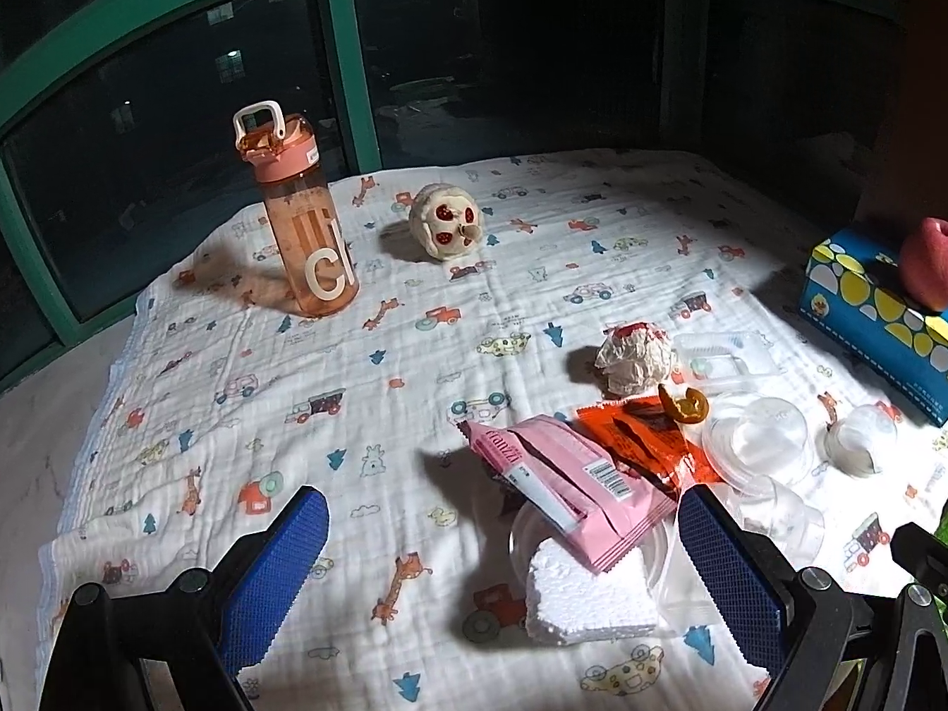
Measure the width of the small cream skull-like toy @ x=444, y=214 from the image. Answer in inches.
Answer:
~3 in
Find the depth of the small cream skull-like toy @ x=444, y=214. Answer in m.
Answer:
~0.45 m
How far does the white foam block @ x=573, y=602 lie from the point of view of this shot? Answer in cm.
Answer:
~18 cm
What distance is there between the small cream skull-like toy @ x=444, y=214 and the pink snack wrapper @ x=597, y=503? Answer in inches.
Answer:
~14 in
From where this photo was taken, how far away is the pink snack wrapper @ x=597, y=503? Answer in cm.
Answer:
~23 cm
